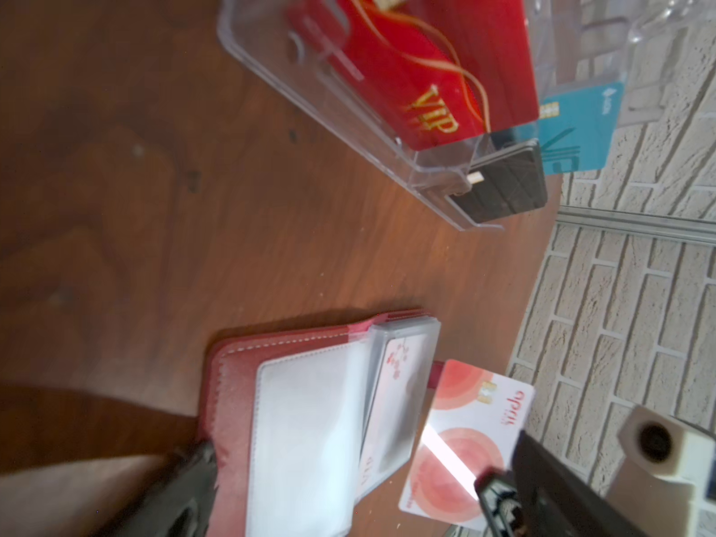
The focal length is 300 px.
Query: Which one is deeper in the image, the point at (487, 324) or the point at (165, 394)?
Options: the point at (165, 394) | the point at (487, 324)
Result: the point at (487, 324)
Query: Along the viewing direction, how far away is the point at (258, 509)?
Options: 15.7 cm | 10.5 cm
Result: 10.5 cm
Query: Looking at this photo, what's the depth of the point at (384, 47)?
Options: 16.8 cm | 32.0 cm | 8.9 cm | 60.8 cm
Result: 8.9 cm
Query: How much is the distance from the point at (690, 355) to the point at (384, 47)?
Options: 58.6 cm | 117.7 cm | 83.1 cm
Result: 83.1 cm
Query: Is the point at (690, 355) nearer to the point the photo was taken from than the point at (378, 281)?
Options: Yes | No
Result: No
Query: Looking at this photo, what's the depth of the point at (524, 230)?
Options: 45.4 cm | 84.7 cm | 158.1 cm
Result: 45.4 cm
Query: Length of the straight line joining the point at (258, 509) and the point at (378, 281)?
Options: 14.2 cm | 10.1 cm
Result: 10.1 cm
